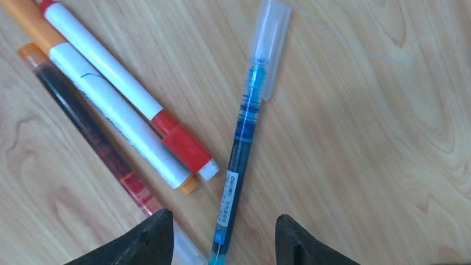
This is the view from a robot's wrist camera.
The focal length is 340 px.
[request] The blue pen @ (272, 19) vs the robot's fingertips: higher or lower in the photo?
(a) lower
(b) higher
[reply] b
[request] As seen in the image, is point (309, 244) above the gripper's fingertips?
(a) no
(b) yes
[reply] a
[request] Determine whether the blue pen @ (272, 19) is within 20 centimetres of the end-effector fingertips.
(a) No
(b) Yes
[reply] b
